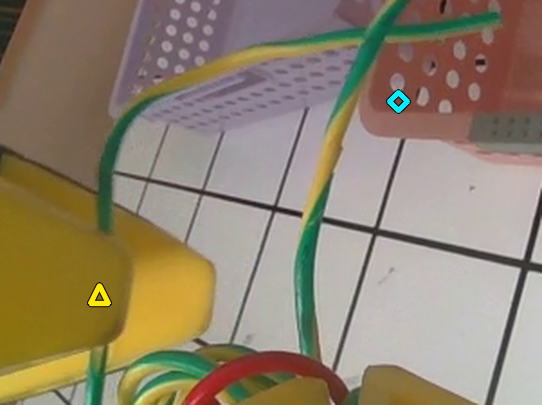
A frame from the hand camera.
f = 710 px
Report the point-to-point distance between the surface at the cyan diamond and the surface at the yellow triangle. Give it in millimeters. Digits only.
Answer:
219
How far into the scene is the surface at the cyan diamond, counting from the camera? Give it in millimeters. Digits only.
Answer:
306
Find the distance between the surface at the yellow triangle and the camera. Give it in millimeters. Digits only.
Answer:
112
